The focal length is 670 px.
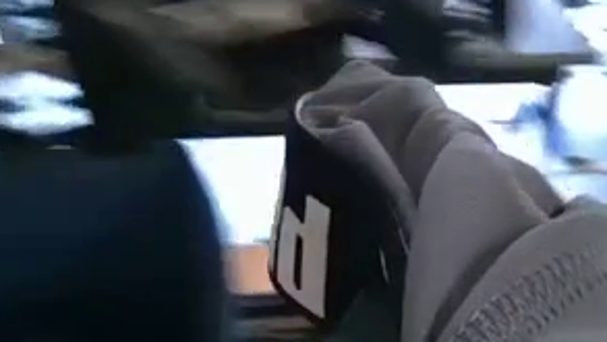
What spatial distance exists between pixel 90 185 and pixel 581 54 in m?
0.773

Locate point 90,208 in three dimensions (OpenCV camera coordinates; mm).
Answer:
(-185, 33, 607)

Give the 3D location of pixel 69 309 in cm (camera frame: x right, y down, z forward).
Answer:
(-21.5, 13.0, 64.1)

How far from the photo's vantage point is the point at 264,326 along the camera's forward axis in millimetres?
750

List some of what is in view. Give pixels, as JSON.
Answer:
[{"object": "white label", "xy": [301, 249]}]

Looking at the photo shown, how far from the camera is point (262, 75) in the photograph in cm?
23.4

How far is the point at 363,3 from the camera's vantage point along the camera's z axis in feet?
0.764

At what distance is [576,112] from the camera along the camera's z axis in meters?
2.818

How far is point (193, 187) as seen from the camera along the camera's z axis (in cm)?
57.2

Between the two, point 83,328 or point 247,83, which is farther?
point 83,328

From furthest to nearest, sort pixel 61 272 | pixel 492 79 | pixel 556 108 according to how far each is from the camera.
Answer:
pixel 556 108
pixel 492 79
pixel 61 272

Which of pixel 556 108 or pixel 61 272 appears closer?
pixel 61 272

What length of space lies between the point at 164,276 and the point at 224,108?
1.426ft

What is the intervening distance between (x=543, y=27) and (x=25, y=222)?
853 mm

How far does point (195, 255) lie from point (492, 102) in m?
2.554

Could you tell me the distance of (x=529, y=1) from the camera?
1.191m

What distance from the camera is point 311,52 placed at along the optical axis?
0.775ft

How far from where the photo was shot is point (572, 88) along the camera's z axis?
9.811ft
